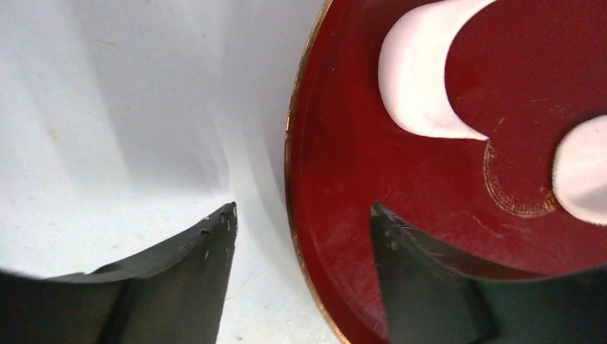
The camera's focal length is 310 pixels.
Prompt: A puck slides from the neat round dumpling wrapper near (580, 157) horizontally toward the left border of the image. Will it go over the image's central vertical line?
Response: yes

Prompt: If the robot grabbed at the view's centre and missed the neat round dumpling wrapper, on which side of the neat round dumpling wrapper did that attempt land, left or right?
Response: left

